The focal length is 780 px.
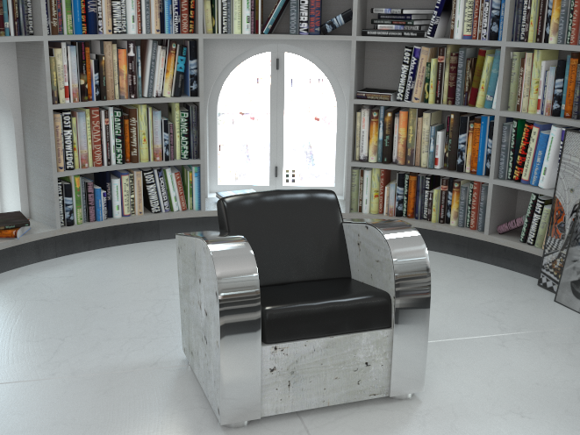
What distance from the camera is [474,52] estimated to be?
4619 mm

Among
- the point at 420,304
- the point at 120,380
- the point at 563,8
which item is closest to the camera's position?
the point at 420,304

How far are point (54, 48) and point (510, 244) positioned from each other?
2.81 metres

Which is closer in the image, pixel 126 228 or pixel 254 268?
pixel 254 268

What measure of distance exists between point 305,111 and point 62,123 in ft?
87.3

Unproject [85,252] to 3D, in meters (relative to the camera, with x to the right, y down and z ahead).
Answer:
(-1.24, 0.21, 4.70)

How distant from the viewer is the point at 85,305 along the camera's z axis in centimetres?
388

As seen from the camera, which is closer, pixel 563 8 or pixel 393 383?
pixel 393 383

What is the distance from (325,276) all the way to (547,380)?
1006 millimetres

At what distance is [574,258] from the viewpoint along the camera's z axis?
13.0ft

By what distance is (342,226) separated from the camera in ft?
10.7

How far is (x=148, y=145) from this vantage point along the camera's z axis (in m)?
4.82

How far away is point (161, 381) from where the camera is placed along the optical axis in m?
3.12

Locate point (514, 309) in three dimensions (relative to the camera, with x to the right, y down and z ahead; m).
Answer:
(1.13, 0.46, 3.95)

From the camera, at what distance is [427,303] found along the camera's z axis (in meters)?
2.92

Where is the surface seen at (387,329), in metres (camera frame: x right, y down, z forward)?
(0.36, 0.42, 2.90)

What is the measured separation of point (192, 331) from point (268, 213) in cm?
57

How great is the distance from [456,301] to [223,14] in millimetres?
2220

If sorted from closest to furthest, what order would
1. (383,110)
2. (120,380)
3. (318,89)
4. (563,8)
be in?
1. (120,380)
2. (563,8)
3. (383,110)
4. (318,89)

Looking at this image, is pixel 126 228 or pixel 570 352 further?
pixel 126 228

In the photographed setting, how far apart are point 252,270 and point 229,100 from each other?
2744cm

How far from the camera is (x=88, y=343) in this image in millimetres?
3459

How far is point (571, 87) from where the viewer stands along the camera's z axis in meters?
4.11
